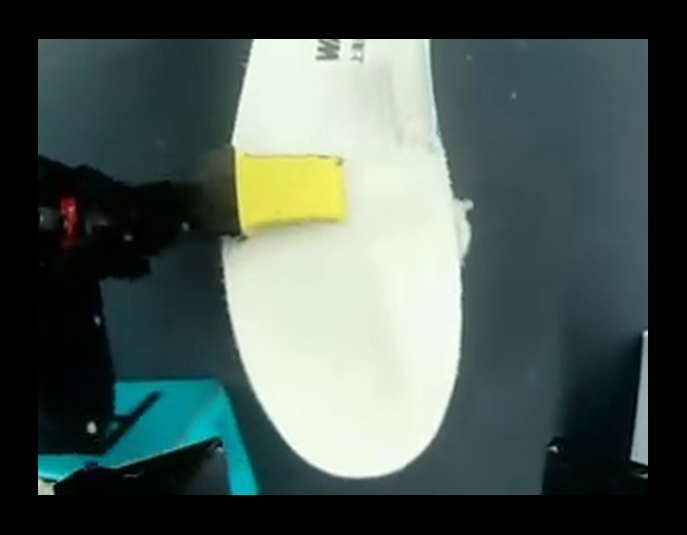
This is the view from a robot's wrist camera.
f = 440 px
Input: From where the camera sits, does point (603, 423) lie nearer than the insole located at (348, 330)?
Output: No
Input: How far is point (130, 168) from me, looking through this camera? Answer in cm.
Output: 34.7
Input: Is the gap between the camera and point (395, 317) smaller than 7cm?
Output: No
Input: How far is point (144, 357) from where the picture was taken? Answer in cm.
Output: 38.2
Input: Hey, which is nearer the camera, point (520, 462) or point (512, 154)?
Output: point (512, 154)
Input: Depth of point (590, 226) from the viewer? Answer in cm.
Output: 31.0
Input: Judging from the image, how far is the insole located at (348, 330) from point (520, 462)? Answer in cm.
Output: 31.2
